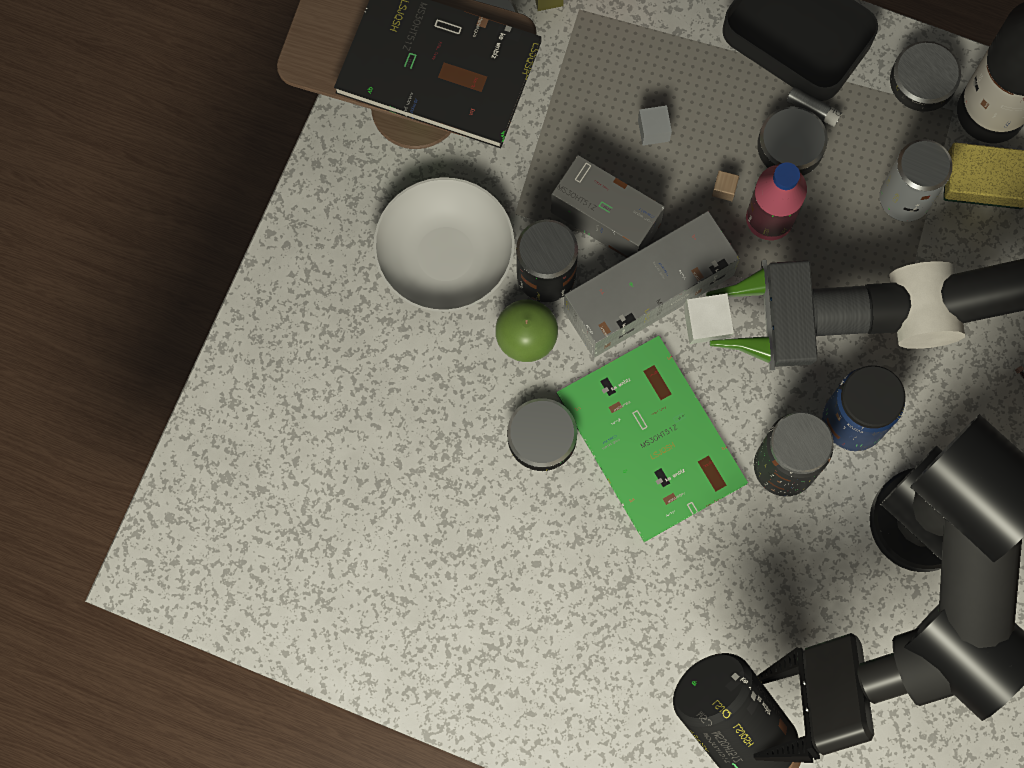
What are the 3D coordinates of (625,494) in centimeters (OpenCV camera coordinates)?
(13.8, 13.4, 216.4)

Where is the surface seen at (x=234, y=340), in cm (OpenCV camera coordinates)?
(-34.6, -5.4, 222.5)

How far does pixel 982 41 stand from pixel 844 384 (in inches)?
48.42

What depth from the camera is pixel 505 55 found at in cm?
209.6

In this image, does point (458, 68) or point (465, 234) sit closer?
point (458, 68)

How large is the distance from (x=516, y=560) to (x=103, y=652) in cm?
96.3

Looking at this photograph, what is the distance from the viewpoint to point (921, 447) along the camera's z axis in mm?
2184

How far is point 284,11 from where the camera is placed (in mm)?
3087

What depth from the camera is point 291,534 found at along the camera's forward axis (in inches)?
85.31

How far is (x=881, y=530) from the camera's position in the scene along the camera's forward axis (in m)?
2.12

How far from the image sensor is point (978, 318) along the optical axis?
2.07m

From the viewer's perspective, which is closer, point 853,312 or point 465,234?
point 853,312

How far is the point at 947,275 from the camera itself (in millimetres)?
2084

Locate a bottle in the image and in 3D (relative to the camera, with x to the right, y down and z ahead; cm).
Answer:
(776, 201), at (31.6, -21.8, 213.1)

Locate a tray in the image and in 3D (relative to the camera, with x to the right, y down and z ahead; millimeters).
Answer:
[803, 40], at (376, -444, 2307)

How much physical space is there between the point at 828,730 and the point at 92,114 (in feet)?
6.01

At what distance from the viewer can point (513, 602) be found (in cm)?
214.5

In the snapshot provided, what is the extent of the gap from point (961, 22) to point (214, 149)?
1.30 m

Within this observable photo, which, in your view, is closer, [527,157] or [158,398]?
[527,157]
